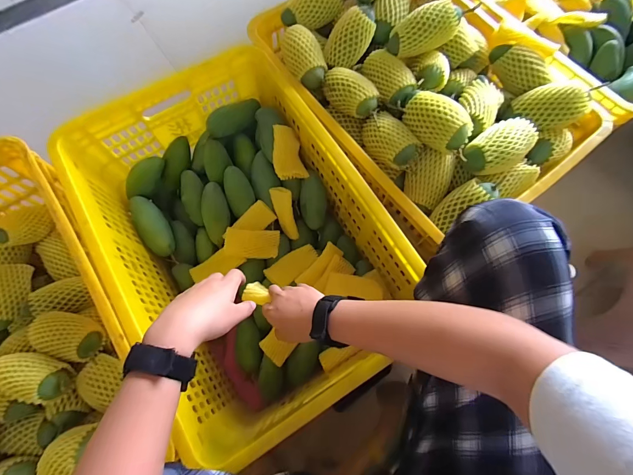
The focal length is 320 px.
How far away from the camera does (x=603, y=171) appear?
0.90 meters

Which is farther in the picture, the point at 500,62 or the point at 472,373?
the point at 500,62

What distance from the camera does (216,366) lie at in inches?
25.45

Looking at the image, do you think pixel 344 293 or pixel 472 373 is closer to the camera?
pixel 472 373

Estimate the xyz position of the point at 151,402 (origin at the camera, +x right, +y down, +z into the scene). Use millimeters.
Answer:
(-133, 134, 261)

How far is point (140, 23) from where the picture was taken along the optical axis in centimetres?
102.9

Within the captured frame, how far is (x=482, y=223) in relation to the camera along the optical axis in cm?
33.7

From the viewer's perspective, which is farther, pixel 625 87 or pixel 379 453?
pixel 625 87

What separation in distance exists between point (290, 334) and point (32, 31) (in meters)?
1.32

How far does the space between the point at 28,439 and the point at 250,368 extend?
1.166 ft

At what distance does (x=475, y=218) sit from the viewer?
1.140ft

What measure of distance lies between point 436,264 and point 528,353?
153mm

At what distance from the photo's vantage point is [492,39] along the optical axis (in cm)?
61.4

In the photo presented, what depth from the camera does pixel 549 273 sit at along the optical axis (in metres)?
0.31

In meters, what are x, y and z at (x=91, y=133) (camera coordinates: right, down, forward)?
(-0.394, -0.182, 0.564)

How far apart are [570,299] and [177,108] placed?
0.67m

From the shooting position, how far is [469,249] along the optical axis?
341mm

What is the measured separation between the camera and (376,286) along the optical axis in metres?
0.60

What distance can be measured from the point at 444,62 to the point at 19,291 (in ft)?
2.87

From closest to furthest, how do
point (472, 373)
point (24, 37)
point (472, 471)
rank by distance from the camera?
point (472, 373), point (472, 471), point (24, 37)

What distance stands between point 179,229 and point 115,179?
15.7 centimetres

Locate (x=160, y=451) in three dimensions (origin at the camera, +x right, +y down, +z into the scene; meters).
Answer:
(-0.127, 0.173, 0.261)

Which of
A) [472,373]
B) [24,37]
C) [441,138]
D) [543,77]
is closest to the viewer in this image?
[472,373]
